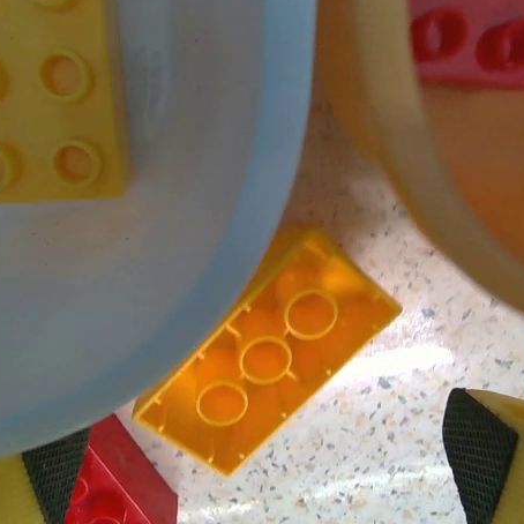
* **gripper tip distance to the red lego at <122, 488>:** 2.1 in
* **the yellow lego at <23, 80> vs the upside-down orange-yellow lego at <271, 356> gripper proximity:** The upside-down orange-yellow lego
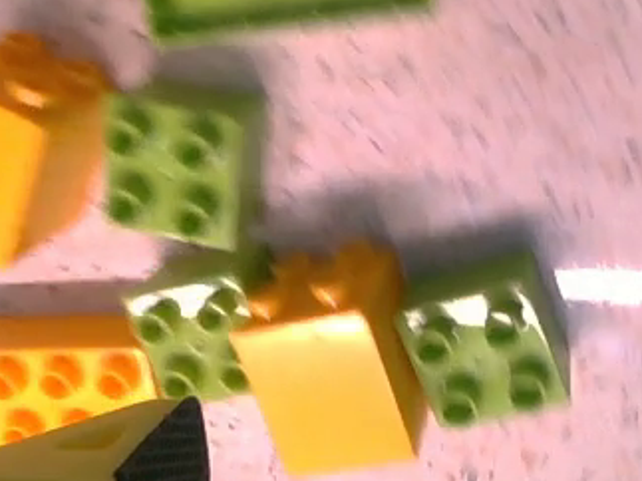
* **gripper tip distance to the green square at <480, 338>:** 3.1 in
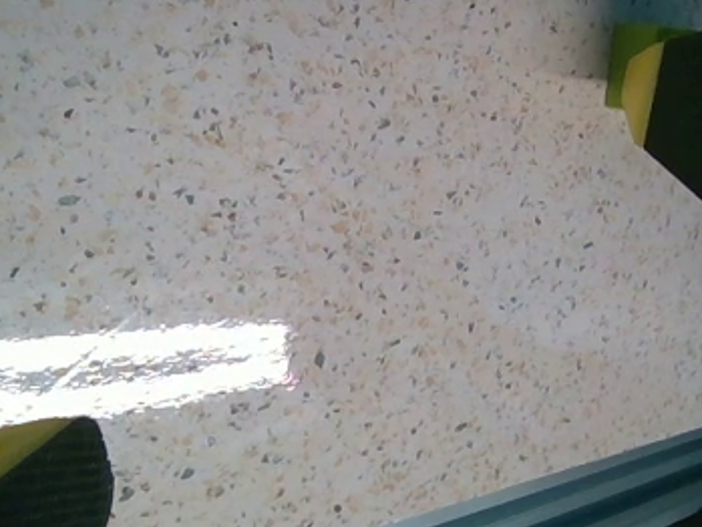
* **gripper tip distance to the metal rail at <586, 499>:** 11.2 in
